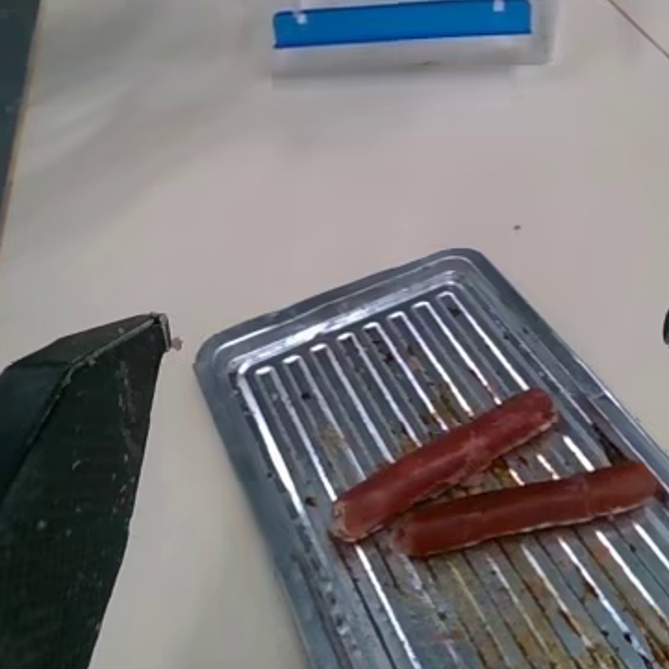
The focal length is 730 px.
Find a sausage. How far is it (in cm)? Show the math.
Location: (466, 451)
Opposite edges: (332, 525), (550, 402)
Size in pixels = √((550 − 332)² + (525 − 402)²) = 250 px
Actual size ≈ 8.7 cm
Depth = focal length × actual size / size in pixels = 730 × 8.7 / 250 = 25.4 cm
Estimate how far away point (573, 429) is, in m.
0.266
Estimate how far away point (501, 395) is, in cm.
27.8
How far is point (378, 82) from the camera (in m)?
0.444
